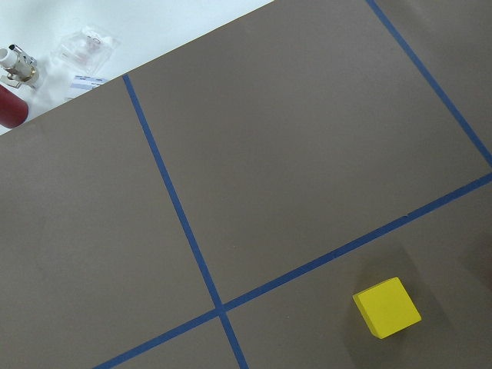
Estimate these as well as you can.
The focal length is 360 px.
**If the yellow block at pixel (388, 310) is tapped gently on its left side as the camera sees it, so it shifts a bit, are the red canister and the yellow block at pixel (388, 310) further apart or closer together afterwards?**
further apart

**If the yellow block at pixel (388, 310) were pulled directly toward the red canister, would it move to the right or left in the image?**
left

